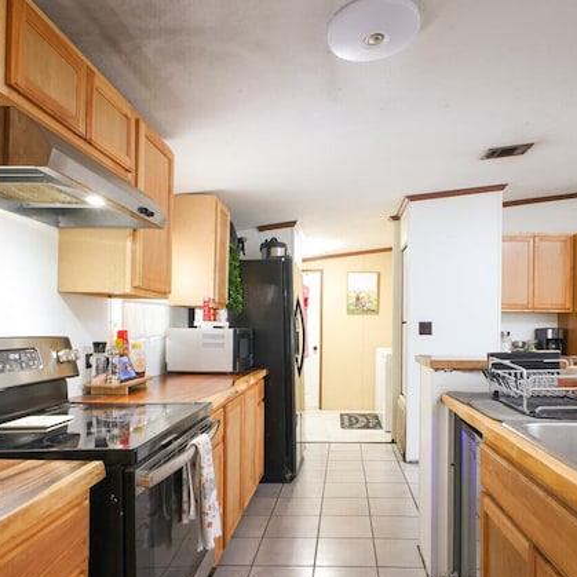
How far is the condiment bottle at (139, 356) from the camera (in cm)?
214.1
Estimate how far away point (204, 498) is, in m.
1.438
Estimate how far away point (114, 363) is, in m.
1.936
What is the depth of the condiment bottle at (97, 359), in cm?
195.3
